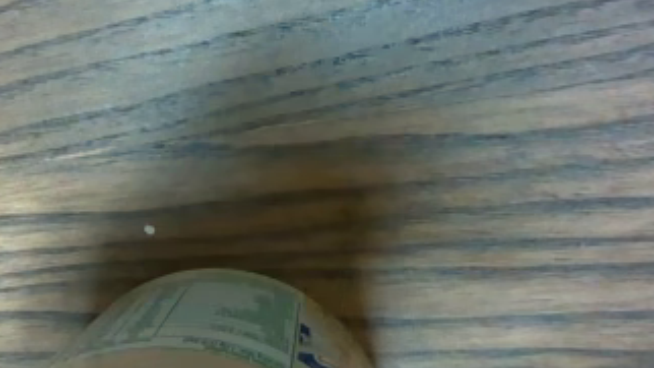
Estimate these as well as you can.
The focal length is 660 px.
Quick one: depth of the point at (291,68)?
A. 13.0 centimeters B. 6.8 centimeters C. 47.8 centimeters D. 24.9 centimeters
Answer: A.
Quick one: depth of the point at (512,269)?
A. 28.5 centimeters B. 13.5 centimeters C. 59.9 centimeters D. 126.0 centimeters
Answer: B.
What's the camera's distance to the point at (458,316)?
A. 13.6 centimeters B. 39.5 centimeters C. 23.2 centimeters
Answer: A.
what is distance of the point at (608,31) to the camera
A. 13.1 centimeters B. 22.3 centimeters
Answer: A.
